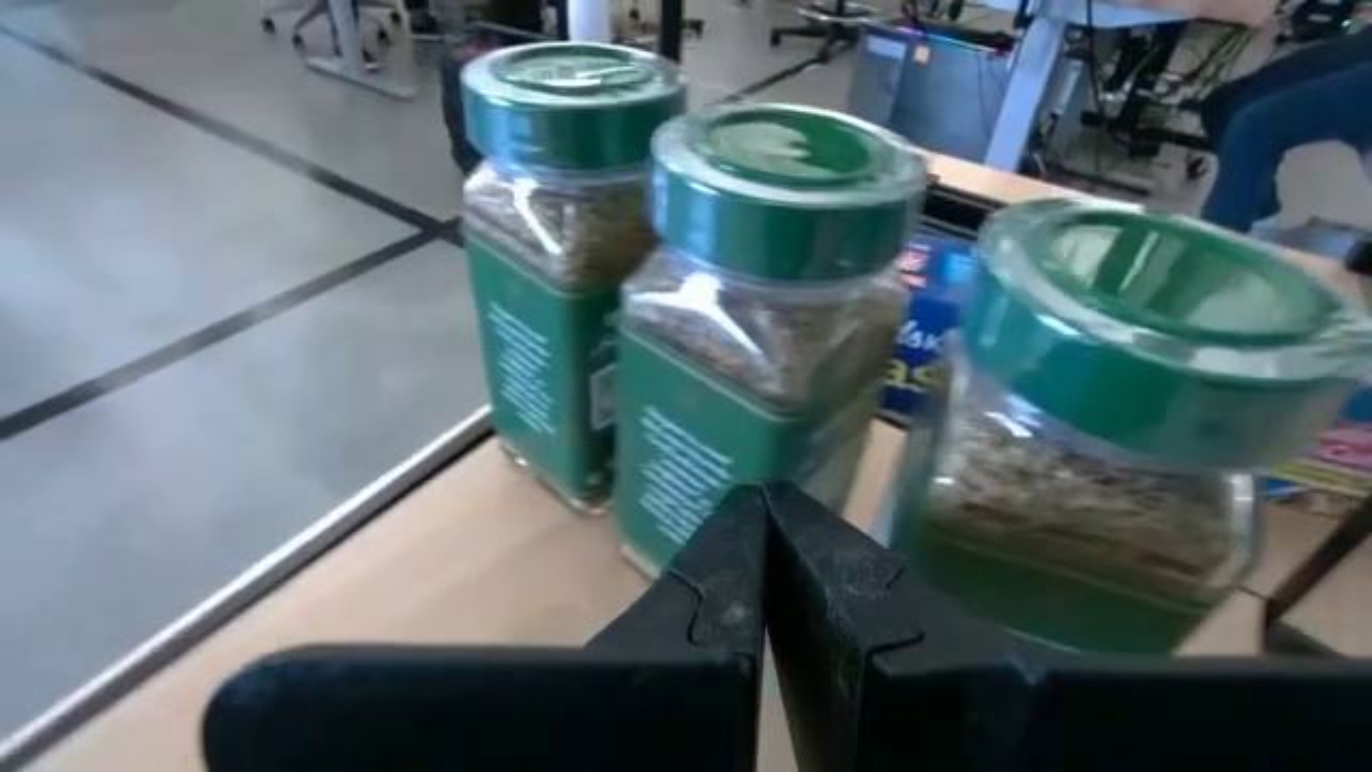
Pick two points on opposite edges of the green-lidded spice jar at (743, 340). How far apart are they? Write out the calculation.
True size ~ 4.9 cm
Opposite edges: (622, 322), (885, 361)
Size in pixels = sqrt((885 - 622)**2 + (361 - 322)**2) = 266 px
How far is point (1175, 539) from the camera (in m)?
0.09
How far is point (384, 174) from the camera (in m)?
2.39
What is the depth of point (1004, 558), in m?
0.10
